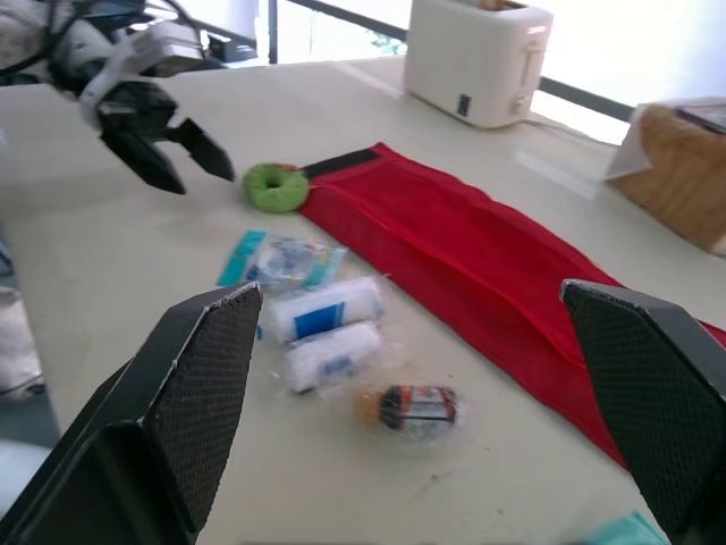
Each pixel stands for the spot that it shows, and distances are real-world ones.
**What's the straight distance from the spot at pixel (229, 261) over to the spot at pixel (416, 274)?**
The straight-line distance between the spot at pixel (229, 261) and the spot at pixel (416, 274) is 166 millimetres.

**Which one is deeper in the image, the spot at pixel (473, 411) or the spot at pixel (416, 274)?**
Between the spot at pixel (416, 274) and the spot at pixel (473, 411), the one lying at greater depth is the spot at pixel (416, 274).

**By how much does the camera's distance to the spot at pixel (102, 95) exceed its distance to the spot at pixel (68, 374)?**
How much farther the spot at pixel (102, 95) is than the spot at pixel (68, 374) from the camera: 73 millimetres.

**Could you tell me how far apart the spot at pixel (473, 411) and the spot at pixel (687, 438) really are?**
Between the spot at pixel (473, 411) and the spot at pixel (687, 438), the distance is 245 millimetres.

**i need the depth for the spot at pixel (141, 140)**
Judging by eye, the spot at pixel (141, 140) is 393 millimetres from the camera.

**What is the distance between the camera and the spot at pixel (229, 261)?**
The spot at pixel (229, 261) is at a depth of 389 millimetres.

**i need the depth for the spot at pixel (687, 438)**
From the lens, the spot at pixel (687, 438) is about 63 millimetres away.

